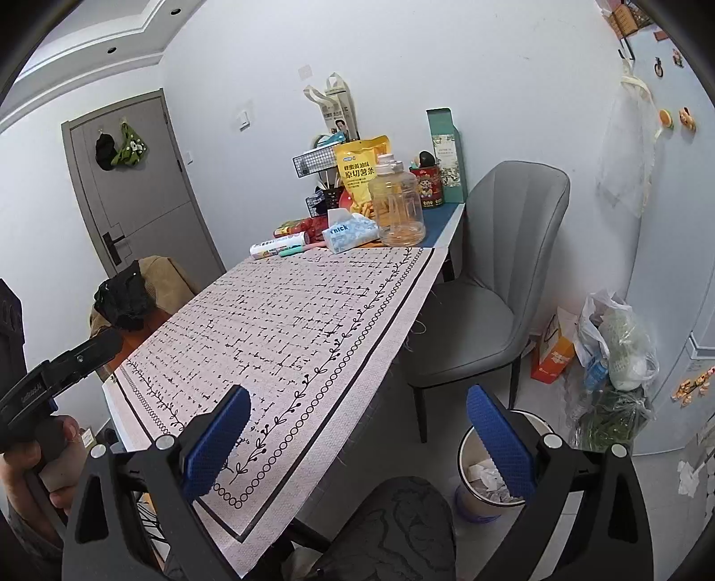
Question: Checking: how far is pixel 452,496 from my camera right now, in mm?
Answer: 751 mm

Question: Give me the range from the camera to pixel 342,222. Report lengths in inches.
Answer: 28.2 in

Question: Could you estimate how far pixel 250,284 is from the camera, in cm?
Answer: 70.1 cm

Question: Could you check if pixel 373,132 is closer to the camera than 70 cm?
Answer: no

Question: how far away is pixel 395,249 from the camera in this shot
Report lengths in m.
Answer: 0.657 m

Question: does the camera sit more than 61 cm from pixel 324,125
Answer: yes

